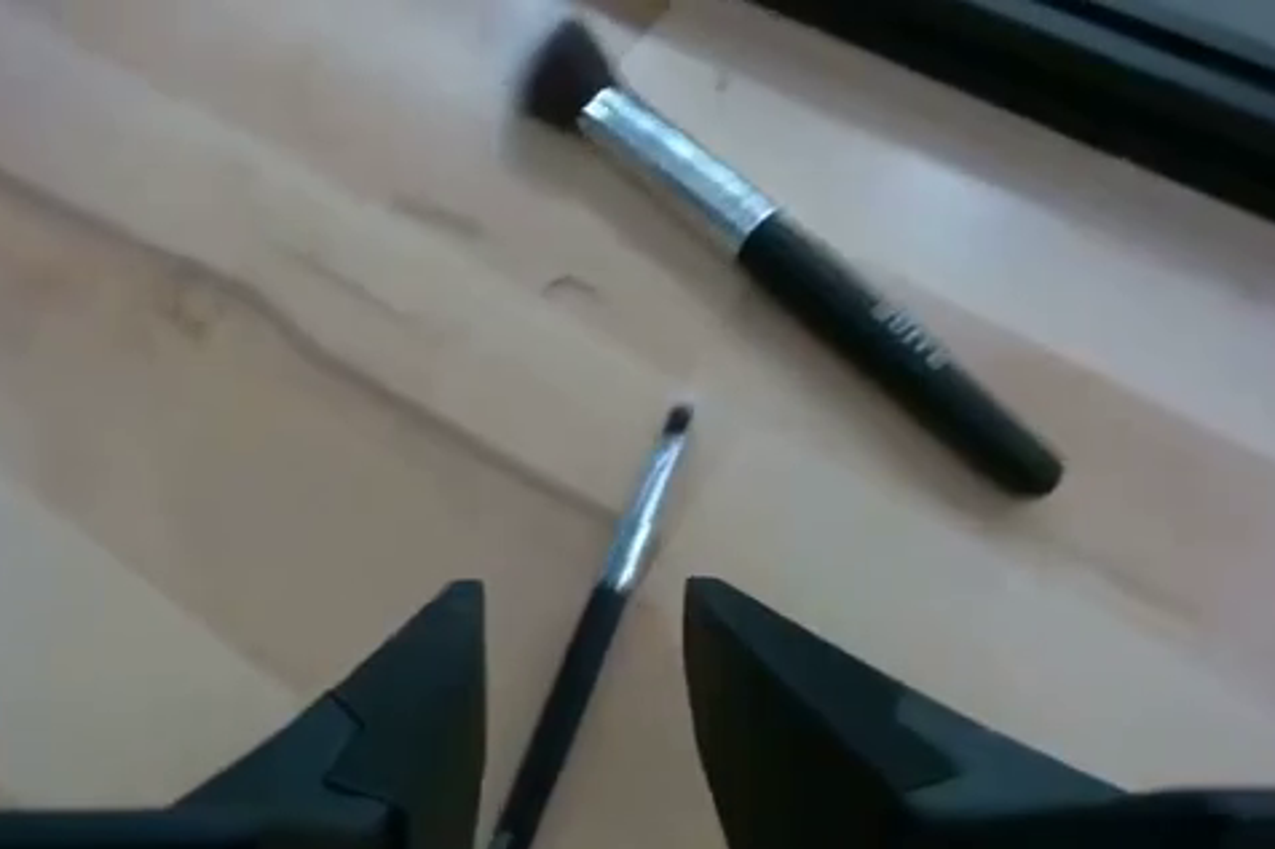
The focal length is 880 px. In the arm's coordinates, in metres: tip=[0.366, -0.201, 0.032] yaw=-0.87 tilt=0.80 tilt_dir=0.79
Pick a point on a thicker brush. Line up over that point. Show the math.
Thicker brush: pixel (818, 269)
Where the gripper would land: (604, 684)
Gap right in the picture: about 0.043 m
Gap up in the picture: about 0.076 m
Picture right, in the arm's axes = (cos(yaw), sin(yaw)) = (cos(-0.87), sin(-0.87)) = (0.645, -0.764)
Picture up, in the arm's axes = (-sin(yaw), cos(yaw)) = (0.764, 0.645)
Move = gap right * picture right + gap up * picture up = 0.043 * (0.645, -0.764) + 0.076 * (0.764, 0.645) = (0.086, 0.016) m
Target = tip + move = (0.366, -0.201) + (0.086, 0.016) = (0.452, -0.185) m
Distance to move = sqrt(0.086^2 + 0.016^2) = 0.087 m
Lined up before moving (within 0.02 m)? 0.087 >= 0.02, so no
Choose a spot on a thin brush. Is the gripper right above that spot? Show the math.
Thin brush: pixel (601, 617)
Where the gripper would land: (604, 684)
Gap right in the picture: about 0.000 m
Gap up in the picture: about 0.012 m
Picture right, in the arm's axes = (cos(yaw), sin(yaw)) = (cos(-0.87), sin(-0.87)) = (0.645, -0.764)
Picture up, in the arm's axes = (-sin(yaw), cos(yaw)) = (0.764, 0.645)
Move = gap right * picture right + gap up * picture up = 0.000 * (0.645, -0.764) + 0.012 * (0.764, 0.645) = (0.009, 0.008) m
Target = tip + move = (0.366, -0.201) + (0.009, 0.008) = (0.375, -0.193) m
Distance to move = sqrt(0.009^2 + 0.008^2) = 0.012 m
Lined up (within 0.02 m)? 0.012 < 0.02, so yes
